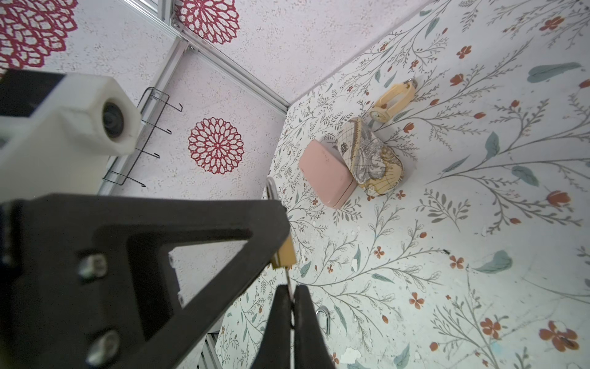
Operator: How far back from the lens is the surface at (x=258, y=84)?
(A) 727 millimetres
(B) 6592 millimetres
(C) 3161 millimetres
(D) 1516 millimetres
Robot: A
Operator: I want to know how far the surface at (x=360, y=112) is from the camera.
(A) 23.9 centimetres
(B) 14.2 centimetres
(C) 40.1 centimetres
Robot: C
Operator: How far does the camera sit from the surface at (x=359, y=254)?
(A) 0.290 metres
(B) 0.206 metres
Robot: A
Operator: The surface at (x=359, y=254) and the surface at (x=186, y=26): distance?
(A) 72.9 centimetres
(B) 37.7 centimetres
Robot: A
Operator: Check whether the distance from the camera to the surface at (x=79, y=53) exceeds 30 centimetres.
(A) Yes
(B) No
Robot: A
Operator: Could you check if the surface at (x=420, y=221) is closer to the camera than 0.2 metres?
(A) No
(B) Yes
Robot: A
